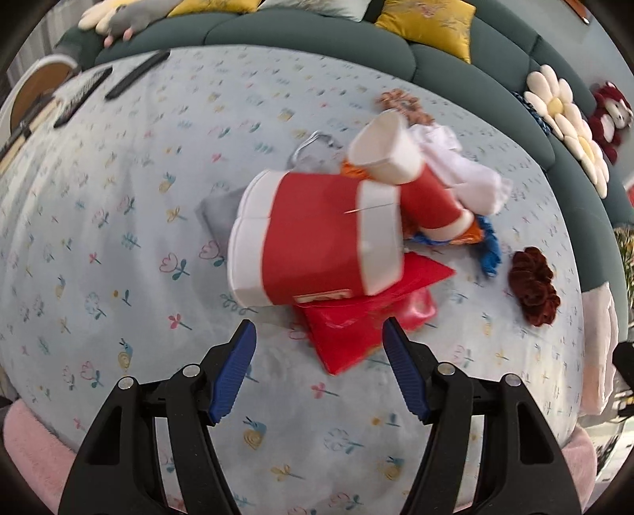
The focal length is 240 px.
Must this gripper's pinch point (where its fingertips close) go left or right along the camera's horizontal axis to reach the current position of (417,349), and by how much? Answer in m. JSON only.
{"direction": "right", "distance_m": 0.040}

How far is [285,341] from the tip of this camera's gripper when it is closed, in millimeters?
25

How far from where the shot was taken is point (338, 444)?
11.8cm

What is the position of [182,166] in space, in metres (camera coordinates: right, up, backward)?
(-0.115, 0.077, -0.175)

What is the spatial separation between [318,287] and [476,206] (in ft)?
0.45

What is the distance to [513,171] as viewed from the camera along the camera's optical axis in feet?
0.91

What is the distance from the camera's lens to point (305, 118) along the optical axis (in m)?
0.22

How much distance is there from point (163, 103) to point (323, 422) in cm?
35.3

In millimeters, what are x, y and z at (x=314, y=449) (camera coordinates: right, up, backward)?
(-2, -116, -115)

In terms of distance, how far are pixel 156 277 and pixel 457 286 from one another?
224 mm

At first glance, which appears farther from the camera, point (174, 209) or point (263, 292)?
point (174, 209)

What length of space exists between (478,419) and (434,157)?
0.22 metres

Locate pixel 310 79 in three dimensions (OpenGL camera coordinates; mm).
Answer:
(-9, 236, -261)

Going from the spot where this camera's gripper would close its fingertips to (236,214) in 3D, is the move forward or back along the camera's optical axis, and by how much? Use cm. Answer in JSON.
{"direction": "forward", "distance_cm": 3.5}

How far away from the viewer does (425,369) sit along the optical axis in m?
0.08

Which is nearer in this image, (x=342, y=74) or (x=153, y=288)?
(x=153, y=288)

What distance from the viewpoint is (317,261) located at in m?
0.11

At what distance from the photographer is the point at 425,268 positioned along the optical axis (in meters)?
0.14

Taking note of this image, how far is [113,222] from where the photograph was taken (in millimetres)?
144

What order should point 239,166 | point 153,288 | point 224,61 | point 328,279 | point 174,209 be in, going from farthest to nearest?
point 224,61 → point 239,166 → point 174,209 → point 153,288 → point 328,279

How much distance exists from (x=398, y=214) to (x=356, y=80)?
0.977ft

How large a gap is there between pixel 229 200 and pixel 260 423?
152mm

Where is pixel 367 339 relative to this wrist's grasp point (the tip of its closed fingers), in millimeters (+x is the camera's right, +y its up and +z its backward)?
(30, -15, -9)

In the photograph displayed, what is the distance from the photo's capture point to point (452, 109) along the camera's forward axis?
1.004 feet

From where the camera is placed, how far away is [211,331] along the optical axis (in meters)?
0.13

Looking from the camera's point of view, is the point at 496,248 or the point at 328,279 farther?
the point at 496,248

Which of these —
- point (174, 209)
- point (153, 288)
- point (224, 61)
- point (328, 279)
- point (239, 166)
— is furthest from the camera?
point (224, 61)
